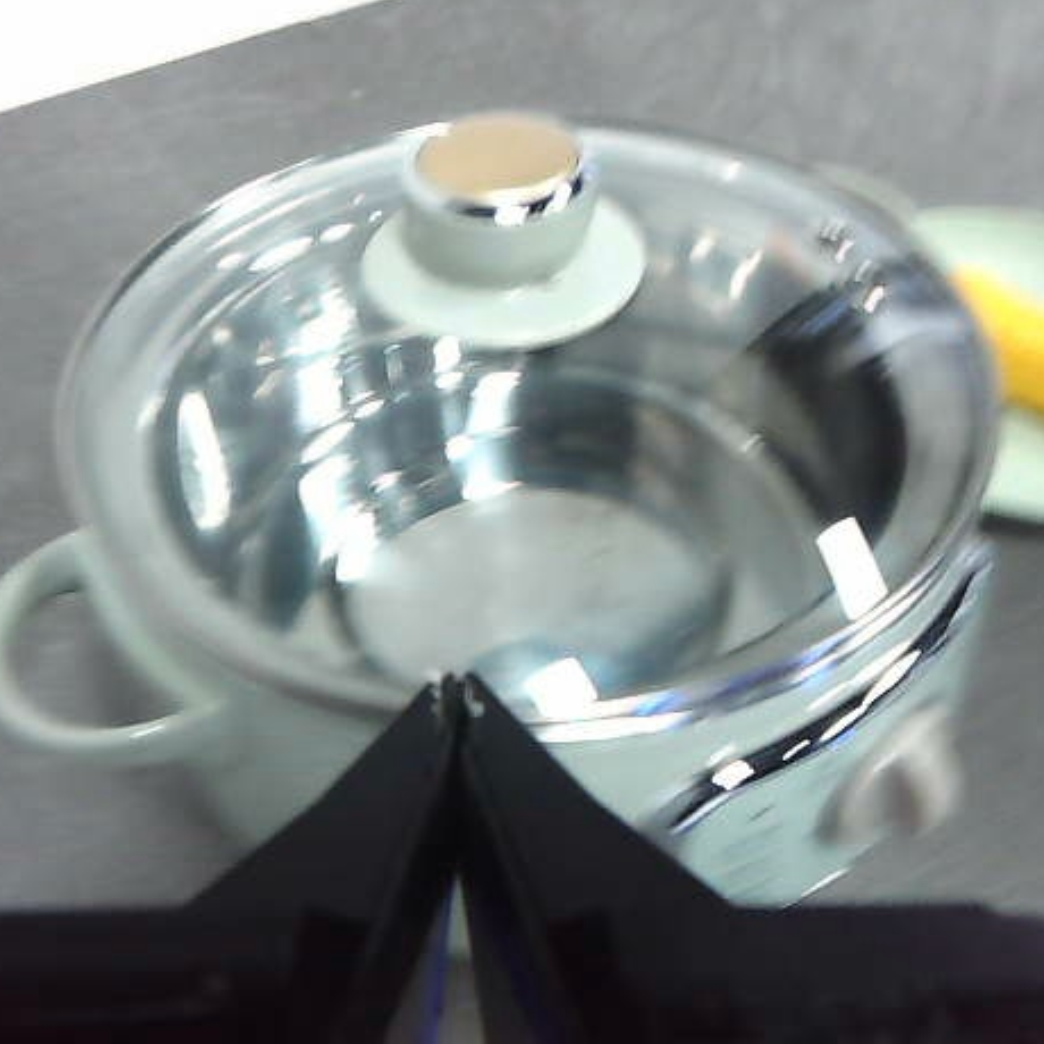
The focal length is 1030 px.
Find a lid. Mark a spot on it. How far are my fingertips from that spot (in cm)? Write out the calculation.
Where the fingertips would meet: pixel (454, 708), depth ≈ 13.3 cm
Lid: pixel (430, 489), depth ≈ 37.5 cm
Forward = object depth - fingertip depth = 37.5 - 13.3 = 24.2 cm
Right of the fingertips ≈ -0.9 cm
Down from the fingertips ≈ -3.1 cm
Straight-line distance = sqrt(forward^2 + right^2 + down^2) = sqrt(24.2^2 + (-0.9)^2 + (-3.1)^2) = 24.4 cm
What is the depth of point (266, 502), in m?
0.329
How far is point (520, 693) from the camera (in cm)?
32.5
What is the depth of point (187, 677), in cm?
23.0
